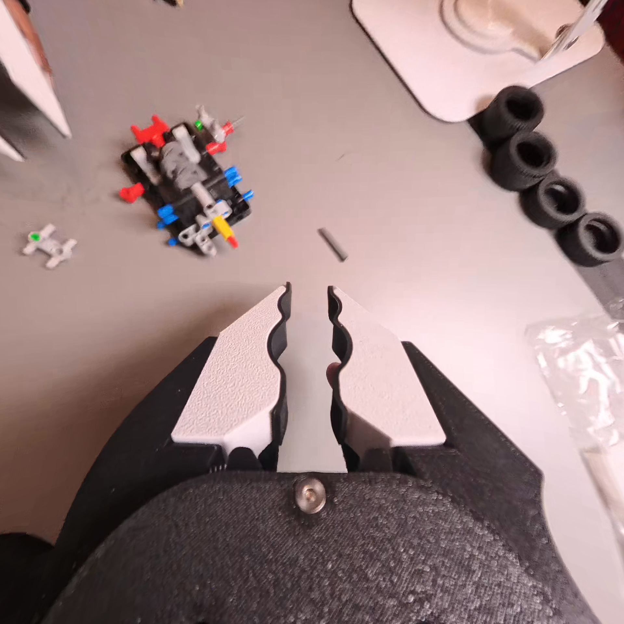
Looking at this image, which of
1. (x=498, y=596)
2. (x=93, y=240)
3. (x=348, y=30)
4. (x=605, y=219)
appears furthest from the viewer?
(x=348, y=30)

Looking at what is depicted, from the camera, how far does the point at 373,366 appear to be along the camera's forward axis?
83 mm

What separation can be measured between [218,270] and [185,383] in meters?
0.133

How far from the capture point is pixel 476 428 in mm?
65

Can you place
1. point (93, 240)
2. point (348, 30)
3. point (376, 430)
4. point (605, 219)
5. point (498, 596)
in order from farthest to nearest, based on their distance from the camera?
1. point (348, 30)
2. point (605, 219)
3. point (93, 240)
4. point (376, 430)
5. point (498, 596)

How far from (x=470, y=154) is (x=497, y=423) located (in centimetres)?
22.5

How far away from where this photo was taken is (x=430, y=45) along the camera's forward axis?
247 mm

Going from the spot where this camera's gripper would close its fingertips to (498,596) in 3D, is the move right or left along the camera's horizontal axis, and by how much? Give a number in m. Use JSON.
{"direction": "right", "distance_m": 0.027}

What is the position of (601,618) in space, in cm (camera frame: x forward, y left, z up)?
(17.1, -18.9, -20.0)

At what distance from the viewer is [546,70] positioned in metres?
0.251

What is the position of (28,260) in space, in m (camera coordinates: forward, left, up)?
(0.185, 0.201, 0.036)

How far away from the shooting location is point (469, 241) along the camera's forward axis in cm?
21.6

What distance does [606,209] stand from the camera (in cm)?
23.2

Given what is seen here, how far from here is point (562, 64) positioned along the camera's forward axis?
0.254 meters

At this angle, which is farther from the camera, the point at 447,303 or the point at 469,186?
the point at 469,186

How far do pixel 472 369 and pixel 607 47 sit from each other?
1.213ft

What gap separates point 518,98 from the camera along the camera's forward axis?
0.734 ft

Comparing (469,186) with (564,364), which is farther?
(469,186)

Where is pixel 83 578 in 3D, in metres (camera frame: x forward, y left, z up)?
(0.041, 0.036, -0.042)

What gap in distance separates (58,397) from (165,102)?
0.239 m

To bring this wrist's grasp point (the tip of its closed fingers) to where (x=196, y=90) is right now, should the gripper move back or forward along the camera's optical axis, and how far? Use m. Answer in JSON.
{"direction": "forward", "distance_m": 0.070}

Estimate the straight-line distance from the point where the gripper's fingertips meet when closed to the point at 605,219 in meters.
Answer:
0.254

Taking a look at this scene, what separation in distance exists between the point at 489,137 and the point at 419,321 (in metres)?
0.180

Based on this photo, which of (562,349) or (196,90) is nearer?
(562,349)

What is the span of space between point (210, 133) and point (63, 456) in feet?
0.800

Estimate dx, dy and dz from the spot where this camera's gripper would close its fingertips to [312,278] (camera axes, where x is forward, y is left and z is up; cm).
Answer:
(4.7, -0.1, 1.2)

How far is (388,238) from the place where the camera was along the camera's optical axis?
21.1 centimetres
